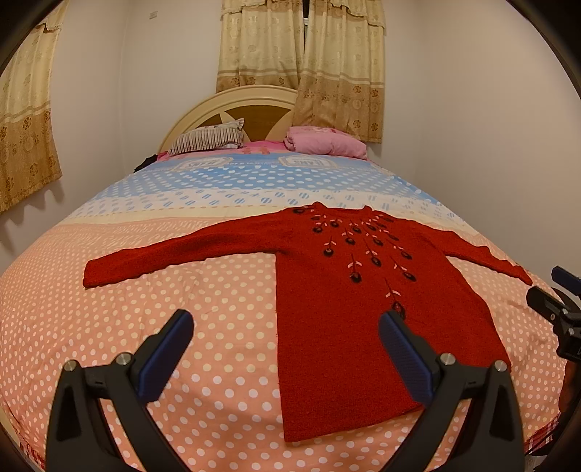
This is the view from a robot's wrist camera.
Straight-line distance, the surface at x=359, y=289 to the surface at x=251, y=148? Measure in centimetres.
148.9
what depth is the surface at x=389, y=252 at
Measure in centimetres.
40.2
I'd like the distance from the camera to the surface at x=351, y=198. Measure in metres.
0.663
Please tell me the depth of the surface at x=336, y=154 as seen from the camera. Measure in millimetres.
1394
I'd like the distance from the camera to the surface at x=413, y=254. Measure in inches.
15.6
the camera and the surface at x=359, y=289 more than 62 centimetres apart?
no
